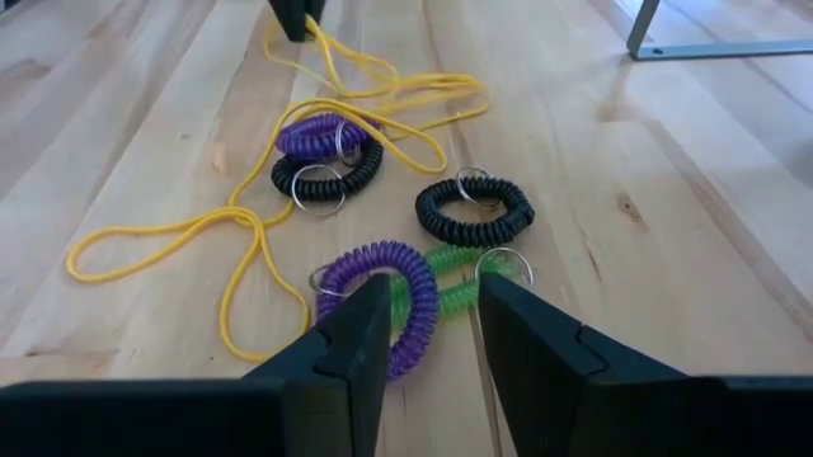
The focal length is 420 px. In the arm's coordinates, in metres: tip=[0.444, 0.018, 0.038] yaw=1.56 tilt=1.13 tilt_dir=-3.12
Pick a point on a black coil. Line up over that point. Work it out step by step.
Black coil: pixel (473, 211)
Spot straight below the gripper: (444, 376)
Error right in the picture ≈ 0.018 m
Error up in the picture ≈ 0.078 m
Picture right, in the arm's axes = (cos(yaw), sin(yaw)) = (cos(1.56), sin(1.56)) = (0.011, 1.000)
Picture up, in the arm's axes = (-sin(yaw), cos(yaw)) = (-1.000, 0.011)
Move = error right · picture right + error up · picture up = 0.018 · (0.011, 1.000) + 0.078 · (-1.000, 0.011) = (-0.078, 0.019) m
New position = tip + move = (0.444, 0.018) + (-0.078, 0.019) = (0.366, 0.037) m
Distance to move = √((-0.078)² + 0.019²) = 0.080 m
Lined up before the move (within 0.02 m)? 0.080 ≥ 0.02, so no
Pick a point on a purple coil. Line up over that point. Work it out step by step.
Purple coil: pixel (421, 300)
Spot straight below the gripper: (444, 376)
Error right in the picture ≈ -0.007 m
Error up in the picture ≈ 0.021 m
Picture right, in the arm's axes = (cos(yaw), sin(yaw)) = (cos(1.56), sin(1.56)) = (0.011, 1.000)
Picture up, in the arm's axes = (-sin(yaw), cos(yaw)) = (-1.000, 0.011)
Move = error right · picture right + error up · picture up = -0.007 · (0.011, 1.000) + 0.021 · (-1.000, 0.011) = (-0.021, -0.007) m
New position = tip + move = (0.444, 0.018) + (-0.021, -0.007) = (0.423, 0.011) m
Distance to move = √((-0.021)² + (-0.007)²) = 0.022 m
Lined up before the move (within 0.02 m)? 0.022 ≥ 0.02, so no
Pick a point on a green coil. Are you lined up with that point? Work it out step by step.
Green coil: pixel (459, 274)
Spot straight below the gripper: (444, 376)
Error right in the picture ≈ 0.009 m
Error up in the picture ≈ 0.042 m
Picture right, in the arm's axes = (cos(yaw), sin(yaw)) = (cos(1.56), sin(1.56)) = (0.011, 1.000)
Picture up, in the arm's axes = (-sin(yaw), cos(yaw)) = (-1.000, 0.011)
Move = error right · picture right + error up · picture up = 0.009 · (0.011, 1.000) + 0.042 · (-1.000, 0.011) = (-0.042, 0.009) m
New position = tip + move = (0.444, 0.018) + (-0.042, 0.009) = (0.402, 0.027) m
Distance to move = √((-0.042)² + 0.009²) = 0.043 m
Lined up (within 0.02 m)? 0.043 ≥ 0.02, so no
